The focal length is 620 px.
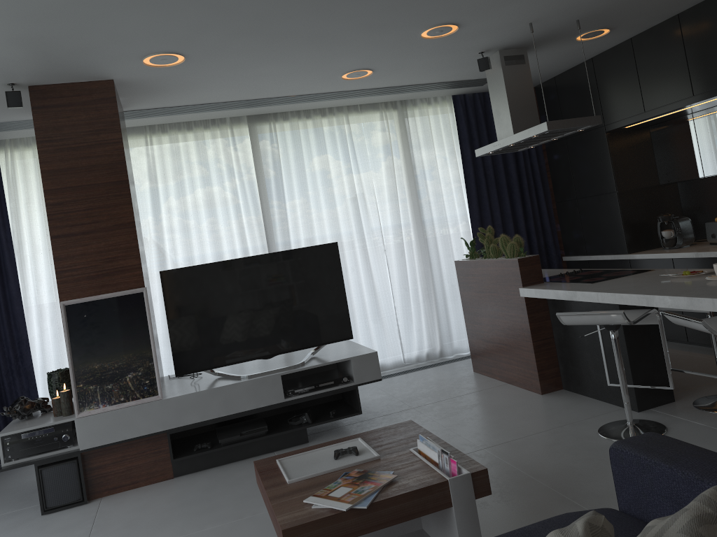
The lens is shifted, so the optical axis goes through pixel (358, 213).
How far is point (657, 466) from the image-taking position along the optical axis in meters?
1.80

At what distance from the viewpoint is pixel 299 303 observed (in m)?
4.32

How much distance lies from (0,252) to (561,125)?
14.5 feet

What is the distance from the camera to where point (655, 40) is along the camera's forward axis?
190 inches

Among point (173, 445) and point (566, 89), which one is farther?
point (566, 89)

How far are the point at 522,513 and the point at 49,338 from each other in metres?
4.08

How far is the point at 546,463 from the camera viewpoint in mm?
3142

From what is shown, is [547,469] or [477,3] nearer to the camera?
[547,469]

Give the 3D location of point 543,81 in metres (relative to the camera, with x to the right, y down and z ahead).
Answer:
(1.87, -1.34, 6.25)

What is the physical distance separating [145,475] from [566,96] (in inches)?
190

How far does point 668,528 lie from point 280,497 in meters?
1.54

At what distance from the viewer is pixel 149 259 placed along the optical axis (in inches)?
211

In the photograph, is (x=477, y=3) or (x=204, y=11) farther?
(x=477, y=3)

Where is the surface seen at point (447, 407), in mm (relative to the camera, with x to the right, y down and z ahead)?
(630, 1382, 4401)

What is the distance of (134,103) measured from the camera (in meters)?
4.61

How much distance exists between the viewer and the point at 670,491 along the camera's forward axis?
177 centimetres

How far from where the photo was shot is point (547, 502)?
2.73 m

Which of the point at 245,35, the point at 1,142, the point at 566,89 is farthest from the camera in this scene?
the point at 566,89

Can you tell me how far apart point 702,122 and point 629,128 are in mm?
609

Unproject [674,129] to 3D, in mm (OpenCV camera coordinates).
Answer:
(2754, -730, 5387)

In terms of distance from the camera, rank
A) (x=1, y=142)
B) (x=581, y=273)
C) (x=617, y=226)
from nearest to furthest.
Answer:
1. (x=581, y=273)
2. (x=1, y=142)
3. (x=617, y=226)

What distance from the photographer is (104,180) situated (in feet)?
12.8

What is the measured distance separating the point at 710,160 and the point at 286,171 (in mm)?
3617
